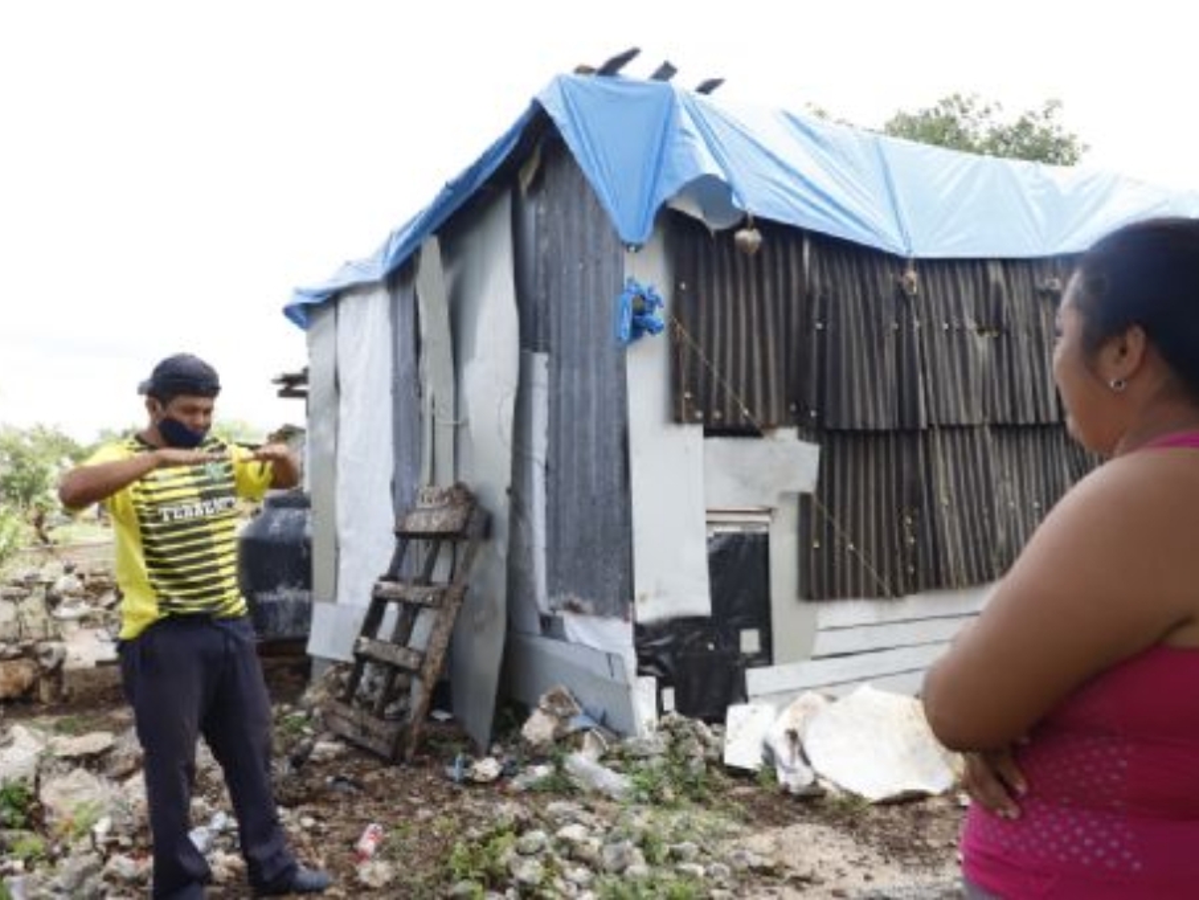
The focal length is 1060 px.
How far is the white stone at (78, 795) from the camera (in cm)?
494.1
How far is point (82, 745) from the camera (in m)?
5.867
